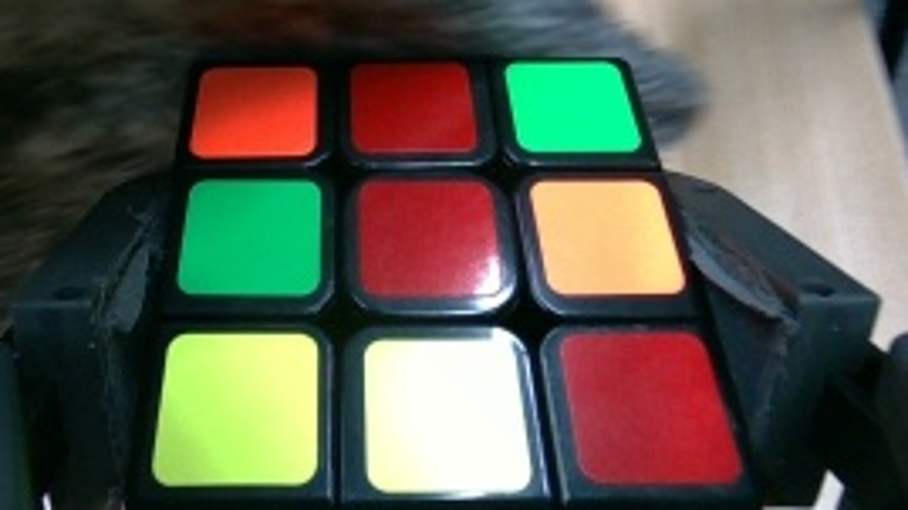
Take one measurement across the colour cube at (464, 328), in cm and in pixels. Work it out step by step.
Real span ≈ 6.0 cm
Edges: (155, 337), (712, 321)
Span in pixels = sqrt((712 - 155)^2 + (337 - 321)^2) = 557 px
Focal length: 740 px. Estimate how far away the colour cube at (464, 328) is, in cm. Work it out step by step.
Depth = focal length * real span / span in pixels = 740 * 6.0 / 557 = 8.0 cm
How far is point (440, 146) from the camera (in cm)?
9.3
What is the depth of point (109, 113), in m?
0.115
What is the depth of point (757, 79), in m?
0.247
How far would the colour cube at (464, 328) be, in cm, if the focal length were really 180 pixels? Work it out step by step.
Depth = focal length * real span / span in pixels = 180 * 6.0 / 557 = 1.9 cm
